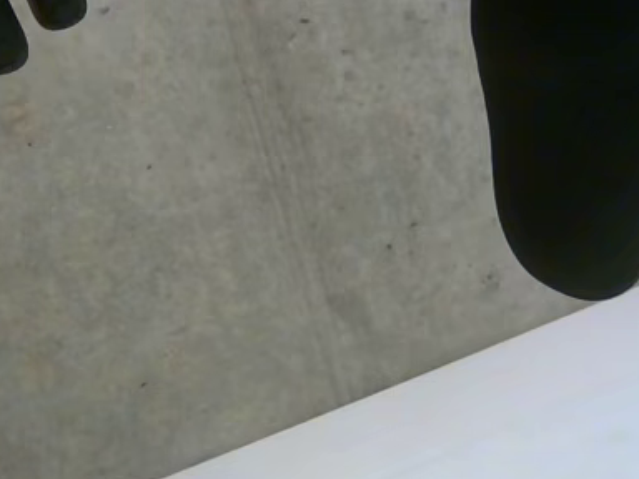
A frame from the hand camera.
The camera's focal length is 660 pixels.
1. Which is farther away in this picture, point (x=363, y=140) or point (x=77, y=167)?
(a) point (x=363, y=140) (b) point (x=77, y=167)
a
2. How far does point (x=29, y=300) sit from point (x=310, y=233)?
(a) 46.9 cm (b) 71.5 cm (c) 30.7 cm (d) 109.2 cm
c
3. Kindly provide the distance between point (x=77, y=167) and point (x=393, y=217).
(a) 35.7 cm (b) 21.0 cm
a
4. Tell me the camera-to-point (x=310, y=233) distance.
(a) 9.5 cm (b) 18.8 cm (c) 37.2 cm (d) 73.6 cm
d
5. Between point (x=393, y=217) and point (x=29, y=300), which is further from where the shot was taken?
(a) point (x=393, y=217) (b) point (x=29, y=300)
a
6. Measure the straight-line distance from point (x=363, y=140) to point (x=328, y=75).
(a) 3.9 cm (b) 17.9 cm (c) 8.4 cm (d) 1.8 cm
c
